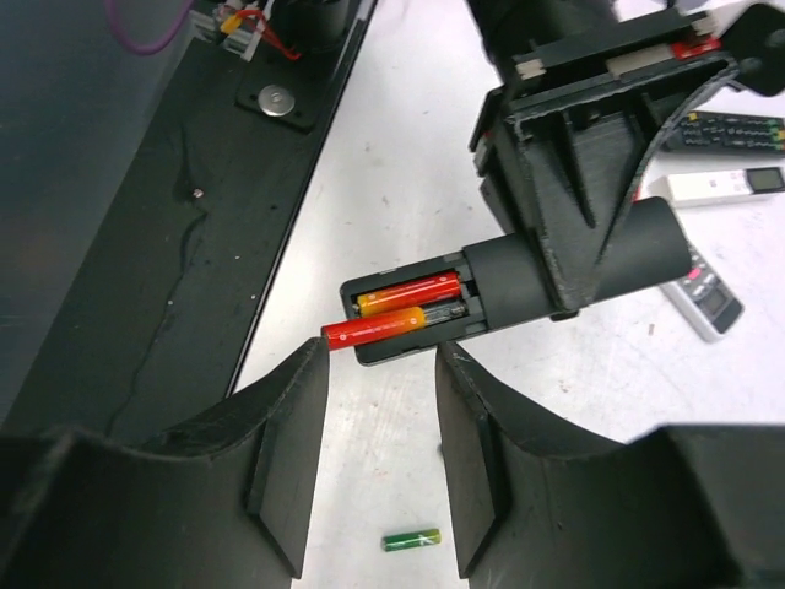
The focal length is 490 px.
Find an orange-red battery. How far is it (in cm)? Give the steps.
Location: (443, 287)
Edge pixels: (357, 305), (459, 283)
Apparent size = √((459 - 357)² + (305 - 283)²) = 104 px
True size ≈ 4.3 cm
Distance = focal length · true size / apparent size = 490 · 4.3 / 104 = 20.3 cm
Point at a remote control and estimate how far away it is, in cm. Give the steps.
Location: (729, 187)
Edge pixels: (720, 172), (722, 202)
Apparent size = √((722 - 720)² + (202 - 172)²) = 30 px
True size ≈ 3.2 cm
Distance = focal length · true size / apparent size = 490 · 3.2 / 30 = 52.3 cm
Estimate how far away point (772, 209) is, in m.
0.529
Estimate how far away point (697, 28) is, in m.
0.195
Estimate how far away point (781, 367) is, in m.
0.484
